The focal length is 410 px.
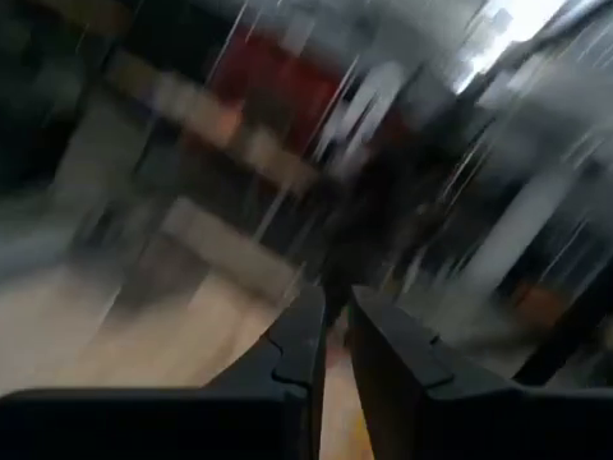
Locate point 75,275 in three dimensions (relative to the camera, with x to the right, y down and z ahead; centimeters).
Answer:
(-30.6, 6.0, 54.3)

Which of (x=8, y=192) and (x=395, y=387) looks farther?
(x=8, y=192)

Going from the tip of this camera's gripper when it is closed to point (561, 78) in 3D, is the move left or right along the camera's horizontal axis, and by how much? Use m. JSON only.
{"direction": "right", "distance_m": 1.565}

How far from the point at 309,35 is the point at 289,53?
0.201m

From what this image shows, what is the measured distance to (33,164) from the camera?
2.209m

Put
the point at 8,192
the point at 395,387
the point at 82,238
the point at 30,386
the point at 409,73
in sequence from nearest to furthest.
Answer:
the point at 395,387, the point at 30,386, the point at 82,238, the point at 8,192, the point at 409,73

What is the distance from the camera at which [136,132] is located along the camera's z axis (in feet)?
11.333

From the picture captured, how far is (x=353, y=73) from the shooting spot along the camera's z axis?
3084mm

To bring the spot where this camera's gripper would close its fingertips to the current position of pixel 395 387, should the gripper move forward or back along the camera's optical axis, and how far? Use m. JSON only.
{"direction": "back", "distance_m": 0.040}

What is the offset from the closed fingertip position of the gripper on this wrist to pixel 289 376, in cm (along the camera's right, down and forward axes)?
(-1.2, 0.1, -4.9)

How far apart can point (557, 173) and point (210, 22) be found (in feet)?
9.437

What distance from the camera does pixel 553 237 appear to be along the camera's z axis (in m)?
3.057

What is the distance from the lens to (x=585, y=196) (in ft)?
9.721

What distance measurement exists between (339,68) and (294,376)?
10.841 ft

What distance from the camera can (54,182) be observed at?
245.8 cm

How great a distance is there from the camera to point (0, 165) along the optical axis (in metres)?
2.065

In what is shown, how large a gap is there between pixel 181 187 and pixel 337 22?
70.18 inches

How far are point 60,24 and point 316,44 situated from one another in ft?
6.256

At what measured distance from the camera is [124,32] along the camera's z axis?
10.993 feet

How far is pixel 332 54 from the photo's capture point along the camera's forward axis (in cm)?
312.5

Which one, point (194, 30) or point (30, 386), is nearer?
point (30, 386)

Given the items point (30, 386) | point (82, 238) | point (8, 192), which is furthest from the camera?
point (8, 192)

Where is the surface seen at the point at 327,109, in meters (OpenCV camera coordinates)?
(0.158, -0.914, 3.147)

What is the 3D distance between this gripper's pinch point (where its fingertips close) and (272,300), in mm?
674

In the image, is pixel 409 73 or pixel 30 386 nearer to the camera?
pixel 30 386

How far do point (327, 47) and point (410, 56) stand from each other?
0.621m

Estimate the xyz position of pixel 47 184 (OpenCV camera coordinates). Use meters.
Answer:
(-1.513, -0.265, 2.390)
